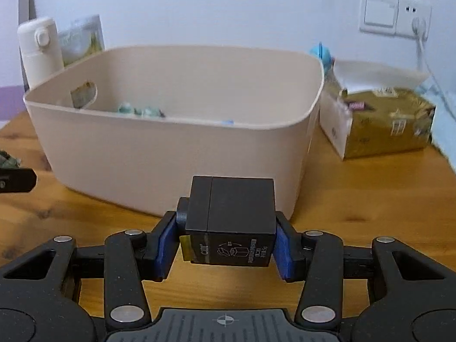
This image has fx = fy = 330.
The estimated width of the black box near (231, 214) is 1.3 inches.
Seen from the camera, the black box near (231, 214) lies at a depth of 4.7 inches.
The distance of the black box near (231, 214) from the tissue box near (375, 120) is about 11.3 inches.
